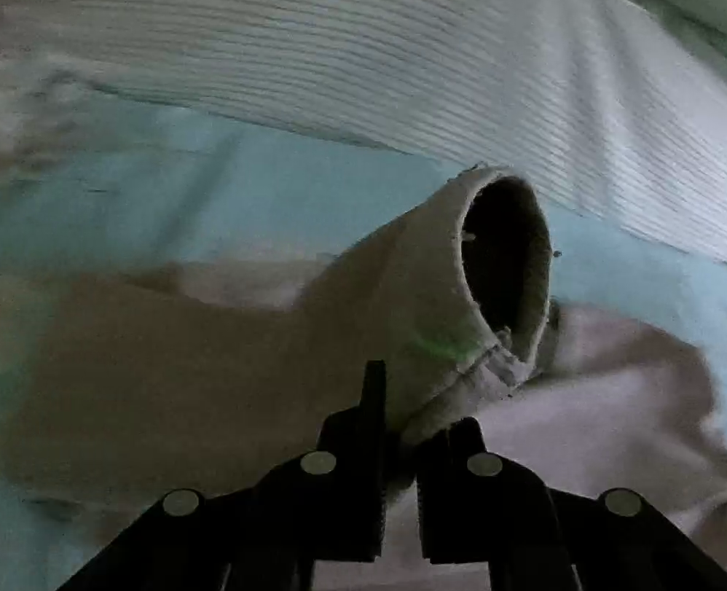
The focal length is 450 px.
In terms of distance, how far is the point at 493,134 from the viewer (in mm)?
439

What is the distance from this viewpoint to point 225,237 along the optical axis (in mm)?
338

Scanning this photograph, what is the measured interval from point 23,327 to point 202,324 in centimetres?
13.3

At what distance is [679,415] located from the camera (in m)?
0.34

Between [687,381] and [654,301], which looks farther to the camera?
[654,301]

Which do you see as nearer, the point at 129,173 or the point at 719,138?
the point at 129,173

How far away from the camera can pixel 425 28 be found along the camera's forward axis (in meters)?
0.36

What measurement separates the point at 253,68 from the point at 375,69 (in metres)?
0.12

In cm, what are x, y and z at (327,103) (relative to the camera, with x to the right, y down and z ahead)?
(-3.8, -18.8, 41.6)

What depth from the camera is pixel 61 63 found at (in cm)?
34.5

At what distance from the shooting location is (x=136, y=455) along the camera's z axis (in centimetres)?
21.4

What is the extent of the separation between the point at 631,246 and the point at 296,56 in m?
0.46

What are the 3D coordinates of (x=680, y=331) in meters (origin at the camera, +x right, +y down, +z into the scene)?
(0.369, 0.051, 0.434)

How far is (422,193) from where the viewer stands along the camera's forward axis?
42.6 cm

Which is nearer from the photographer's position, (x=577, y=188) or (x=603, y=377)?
(x=603, y=377)

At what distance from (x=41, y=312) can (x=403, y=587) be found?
0.28 meters

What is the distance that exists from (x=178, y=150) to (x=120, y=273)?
140mm

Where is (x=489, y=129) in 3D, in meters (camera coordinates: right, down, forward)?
(0.131, -0.173, 0.436)

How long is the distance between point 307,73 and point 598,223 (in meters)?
0.39

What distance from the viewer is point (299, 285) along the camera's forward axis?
0.32m

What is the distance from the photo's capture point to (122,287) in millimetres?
277
